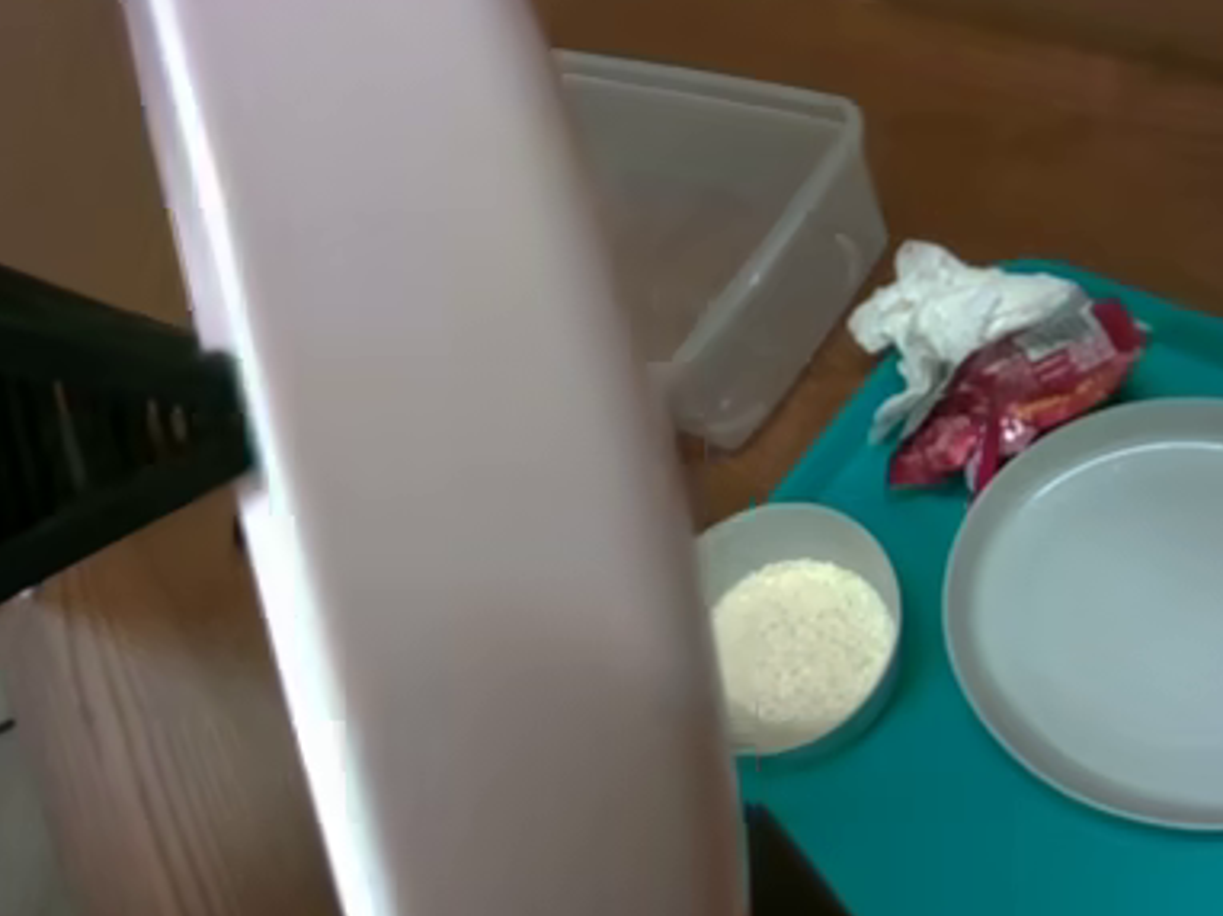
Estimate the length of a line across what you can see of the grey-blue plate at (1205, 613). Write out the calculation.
Physical size ≈ 18.4 cm
Edges: (1205, 398), (1205, 831)
Size in the image = 831 - 398 = 433 px
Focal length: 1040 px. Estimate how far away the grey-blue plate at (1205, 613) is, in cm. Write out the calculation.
Distance = focal length · physical size / size in the image = 1040 · 18.4 / 433 = 44.2 cm
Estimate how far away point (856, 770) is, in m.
0.46
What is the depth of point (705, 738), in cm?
6.5
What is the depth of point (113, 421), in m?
0.19
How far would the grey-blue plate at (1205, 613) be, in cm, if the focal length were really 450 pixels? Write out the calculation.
Distance = focal length · physical size / size in the image = 450 · 18.4 / 433 = 19.1 cm
